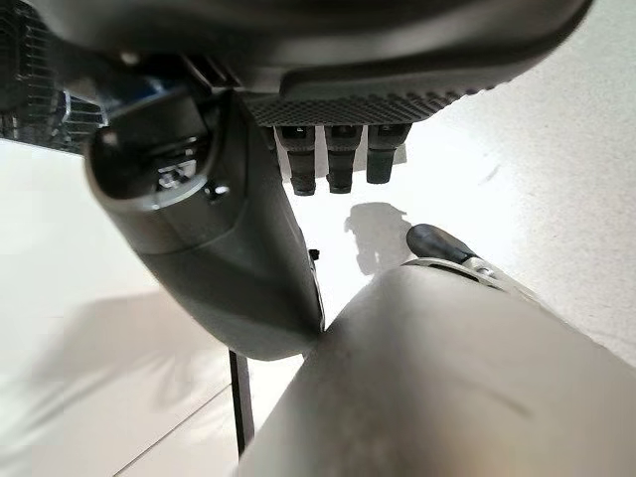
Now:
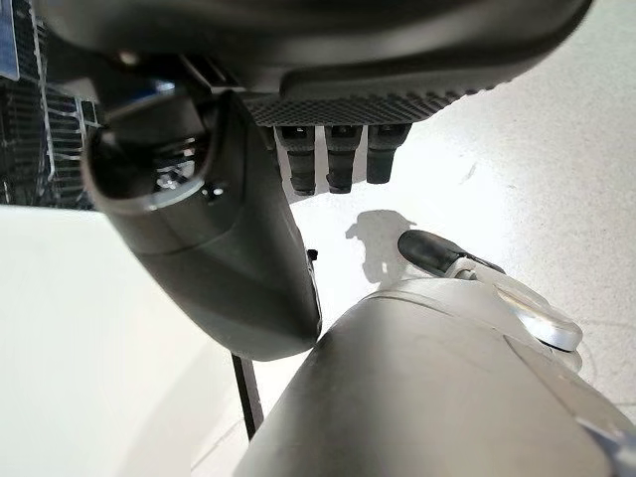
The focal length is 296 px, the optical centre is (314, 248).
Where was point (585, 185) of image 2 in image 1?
[605, 203]
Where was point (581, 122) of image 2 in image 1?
[613, 138]
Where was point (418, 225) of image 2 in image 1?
[431, 220]
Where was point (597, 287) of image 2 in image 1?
[597, 306]
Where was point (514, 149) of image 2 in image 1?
[540, 156]
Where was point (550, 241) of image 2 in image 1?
[559, 254]
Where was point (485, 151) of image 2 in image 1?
[511, 154]
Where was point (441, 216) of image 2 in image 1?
[455, 214]
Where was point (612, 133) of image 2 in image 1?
out of view
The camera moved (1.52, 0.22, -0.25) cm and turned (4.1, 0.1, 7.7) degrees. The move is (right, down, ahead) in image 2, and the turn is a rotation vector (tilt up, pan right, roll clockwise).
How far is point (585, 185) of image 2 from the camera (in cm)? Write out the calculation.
In image 1: (605, 203)
Lens distortion: small
With the camera's turn undone = (605, 203) rotated by (-4.1, -0.1, -7.7) degrees = (593, 187)
Parallax in x = 593 - 585 = 8 px, too small to triangulate
Depth ~ 53.9 cm
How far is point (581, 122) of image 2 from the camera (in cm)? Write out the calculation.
In image 1: (613, 138)
Lens distortion: too large to triangulate
Depth ~ 54.1 cm
